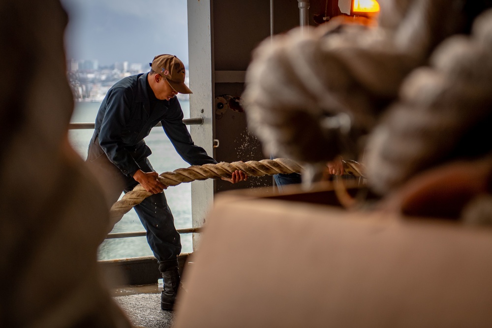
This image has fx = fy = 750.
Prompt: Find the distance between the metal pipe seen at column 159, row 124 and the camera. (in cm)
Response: Approx. 454.8 cm.

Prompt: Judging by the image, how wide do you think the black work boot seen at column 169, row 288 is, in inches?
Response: Approx. 3.7 in.

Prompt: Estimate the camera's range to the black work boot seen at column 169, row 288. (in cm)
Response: Approx. 437.6 cm.

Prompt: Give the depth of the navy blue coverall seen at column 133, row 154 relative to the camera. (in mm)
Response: Approx. 4327 mm.

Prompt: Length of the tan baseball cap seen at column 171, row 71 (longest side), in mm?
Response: Approx. 285 mm.

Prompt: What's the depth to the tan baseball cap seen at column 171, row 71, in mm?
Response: Approx. 4229 mm.

